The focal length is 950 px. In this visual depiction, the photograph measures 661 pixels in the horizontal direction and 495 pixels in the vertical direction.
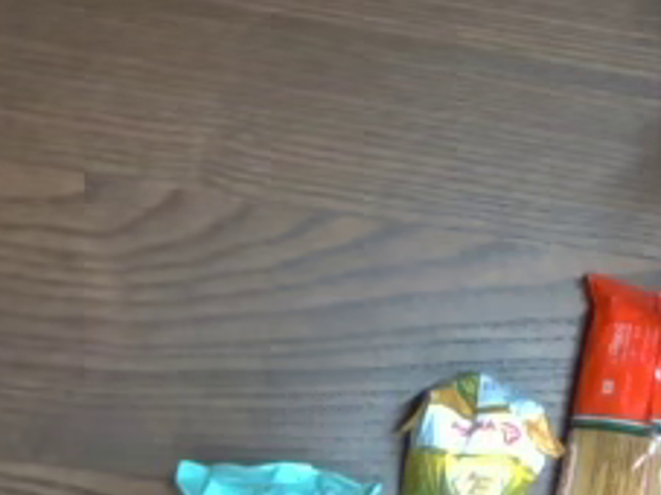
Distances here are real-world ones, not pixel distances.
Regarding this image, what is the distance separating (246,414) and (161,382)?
0.121ft

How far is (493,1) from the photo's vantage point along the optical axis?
18.05 inches

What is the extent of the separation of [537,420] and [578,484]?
3.6 centimetres

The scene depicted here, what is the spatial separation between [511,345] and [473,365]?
0.77 inches

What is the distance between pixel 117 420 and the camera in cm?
39.5

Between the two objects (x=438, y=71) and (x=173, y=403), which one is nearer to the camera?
(x=173, y=403)

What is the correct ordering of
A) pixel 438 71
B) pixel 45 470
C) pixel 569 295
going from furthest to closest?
pixel 438 71 → pixel 569 295 → pixel 45 470

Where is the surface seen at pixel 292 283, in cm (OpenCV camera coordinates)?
(-1.5, 1.6, 41.4)

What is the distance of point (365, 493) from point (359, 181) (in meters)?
0.140

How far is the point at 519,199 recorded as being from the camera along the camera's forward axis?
42.9 cm

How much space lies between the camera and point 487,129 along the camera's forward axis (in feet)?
1.440

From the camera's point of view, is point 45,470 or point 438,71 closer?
point 45,470

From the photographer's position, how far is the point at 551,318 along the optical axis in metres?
0.413

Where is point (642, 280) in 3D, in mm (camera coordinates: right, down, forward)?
(142, 15, 420)

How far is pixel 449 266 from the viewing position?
0.419m

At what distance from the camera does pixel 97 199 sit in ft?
1.387

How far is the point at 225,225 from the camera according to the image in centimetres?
42.1

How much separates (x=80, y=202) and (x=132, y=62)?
68 mm

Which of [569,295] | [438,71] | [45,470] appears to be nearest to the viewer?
[45,470]

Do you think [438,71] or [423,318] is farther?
[438,71]

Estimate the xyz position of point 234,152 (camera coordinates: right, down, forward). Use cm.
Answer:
(-4.0, -4.0, 43.1)

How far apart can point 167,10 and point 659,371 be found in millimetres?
268

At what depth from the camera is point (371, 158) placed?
433 millimetres
